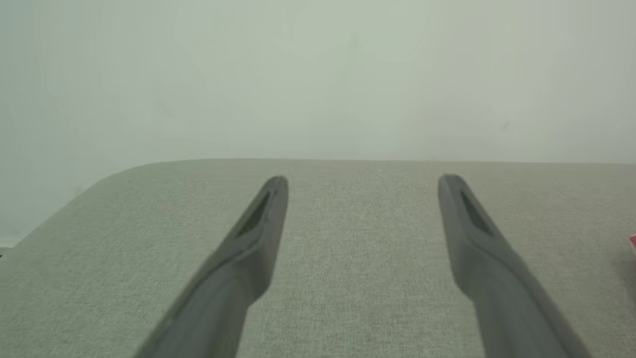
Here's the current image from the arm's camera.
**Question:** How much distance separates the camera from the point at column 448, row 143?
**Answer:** About 65.3 centimeters.

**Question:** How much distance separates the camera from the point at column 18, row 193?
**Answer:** About 74.9 centimeters.

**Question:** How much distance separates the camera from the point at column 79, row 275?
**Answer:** About 31.6 centimeters.

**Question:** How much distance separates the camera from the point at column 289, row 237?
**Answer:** About 33.1 centimeters.

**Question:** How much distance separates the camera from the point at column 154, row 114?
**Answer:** About 66.5 centimeters.

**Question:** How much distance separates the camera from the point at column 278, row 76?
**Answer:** About 62.7 centimeters.

